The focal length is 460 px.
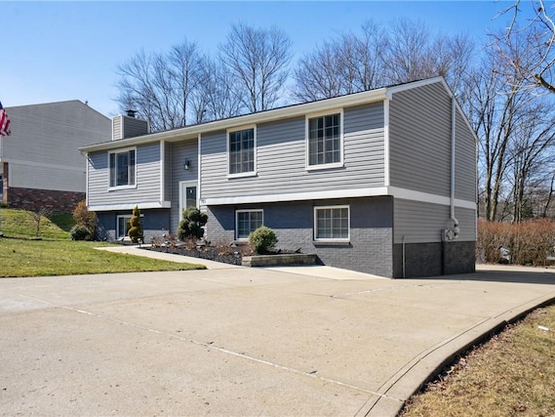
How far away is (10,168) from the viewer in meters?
27.6

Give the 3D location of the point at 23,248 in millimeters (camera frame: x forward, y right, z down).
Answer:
(14373, -7828, 1234)

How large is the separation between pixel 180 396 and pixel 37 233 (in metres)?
20.0

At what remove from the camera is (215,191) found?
57.9 feet

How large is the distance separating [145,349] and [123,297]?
316 cm

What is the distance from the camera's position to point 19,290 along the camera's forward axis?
26.2 feet

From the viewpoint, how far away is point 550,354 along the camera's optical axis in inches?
217

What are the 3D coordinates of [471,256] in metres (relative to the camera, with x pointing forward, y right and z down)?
(19.12, 8.14, 2.00)

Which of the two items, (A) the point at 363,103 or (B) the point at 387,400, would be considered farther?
(A) the point at 363,103

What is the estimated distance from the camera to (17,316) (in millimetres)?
6062

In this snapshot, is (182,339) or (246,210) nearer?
(182,339)

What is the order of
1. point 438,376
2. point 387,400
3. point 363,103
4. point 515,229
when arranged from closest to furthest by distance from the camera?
point 387,400, point 438,376, point 363,103, point 515,229

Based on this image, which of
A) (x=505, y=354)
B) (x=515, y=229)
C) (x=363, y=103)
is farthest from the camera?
(x=515, y=229)

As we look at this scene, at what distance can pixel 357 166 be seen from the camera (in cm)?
1393

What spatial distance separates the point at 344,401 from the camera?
3601 mm

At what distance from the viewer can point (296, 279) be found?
445 inches

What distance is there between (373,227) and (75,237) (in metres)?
14.2

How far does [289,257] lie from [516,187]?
85.4 feet

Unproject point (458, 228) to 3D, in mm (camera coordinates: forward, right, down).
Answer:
(17999, 7154, 768)

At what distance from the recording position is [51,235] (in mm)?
22240

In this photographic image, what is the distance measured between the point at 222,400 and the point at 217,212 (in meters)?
14.4

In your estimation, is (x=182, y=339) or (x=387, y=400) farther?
(x=182, y=339)

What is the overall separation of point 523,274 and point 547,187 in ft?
66.6
